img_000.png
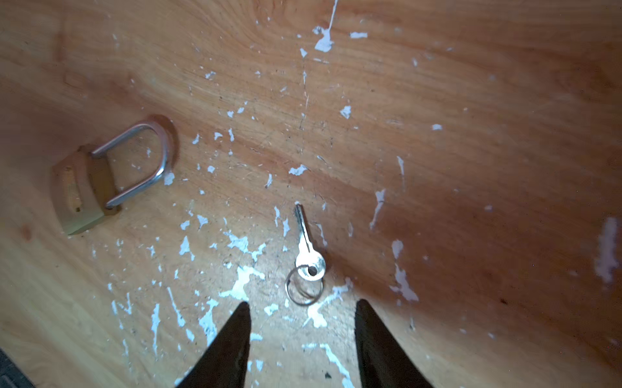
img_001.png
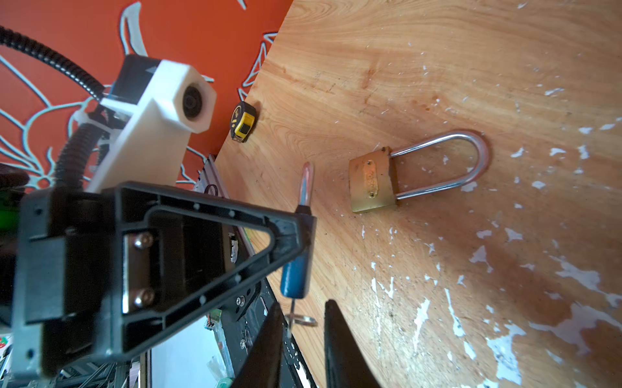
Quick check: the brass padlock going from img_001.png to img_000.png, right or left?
left
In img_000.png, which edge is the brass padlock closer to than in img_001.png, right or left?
left
